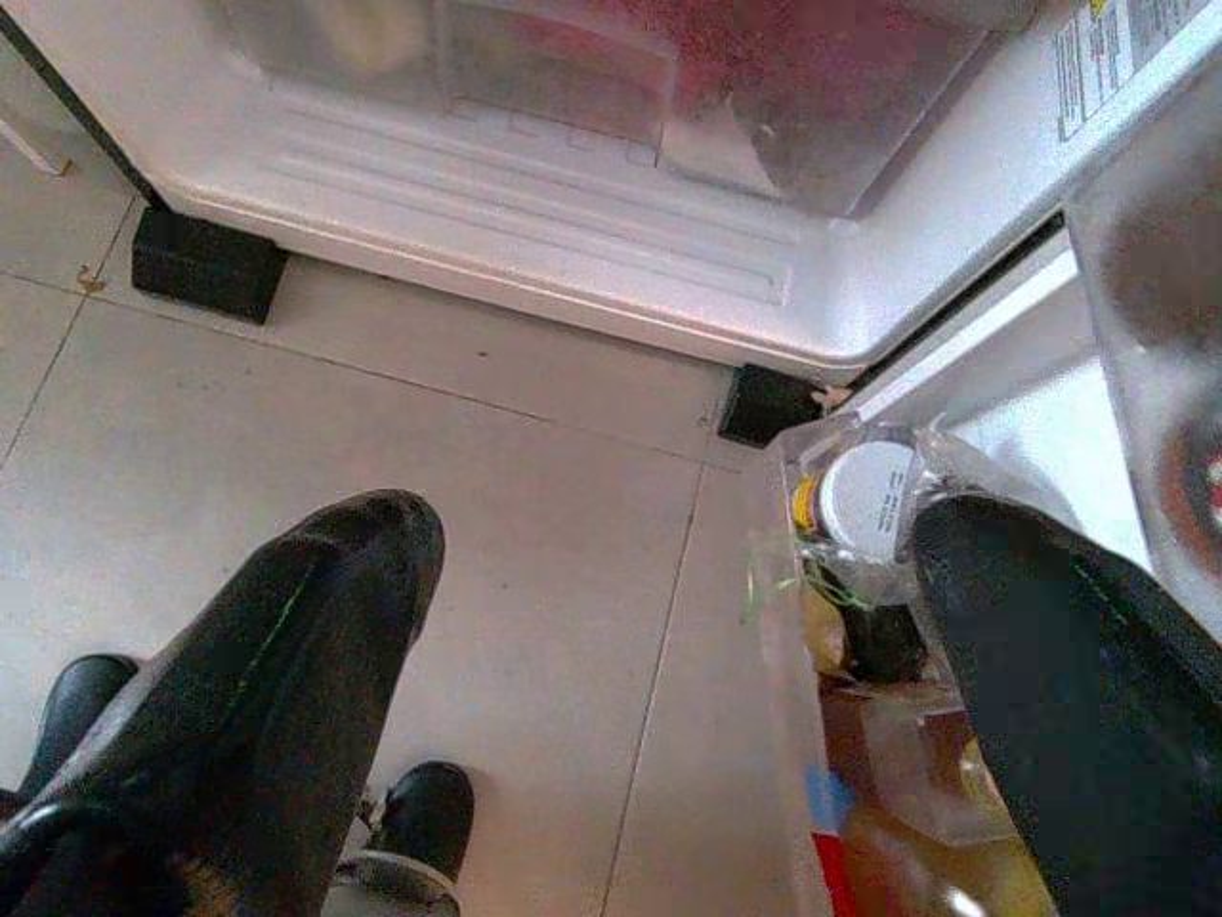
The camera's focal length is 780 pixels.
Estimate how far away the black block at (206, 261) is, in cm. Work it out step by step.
Physical span ~ 7.0 cm
Edges: (194, 305), (216, 226)
Apparent span = sqrt((216 - 194)**2 + (305 - 226)**2) = 82 px
Depth = focal length * physical span / apparent span = 780 * 7.0 / 82 = 66.6 cm
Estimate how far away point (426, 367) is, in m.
0.681
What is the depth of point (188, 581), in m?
0.629
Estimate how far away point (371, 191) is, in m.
0.617
